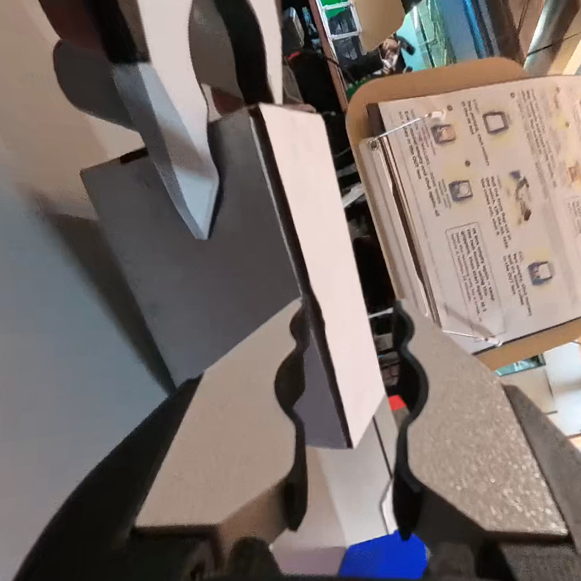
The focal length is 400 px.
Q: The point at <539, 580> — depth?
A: About 4.7 cm
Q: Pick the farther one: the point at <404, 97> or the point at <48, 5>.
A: The point at <404, 97>
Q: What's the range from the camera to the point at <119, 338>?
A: About 22.3 cm
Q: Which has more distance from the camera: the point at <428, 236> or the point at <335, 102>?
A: The point at <335, 102>
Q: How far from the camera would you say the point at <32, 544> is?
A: About 15.1 cm
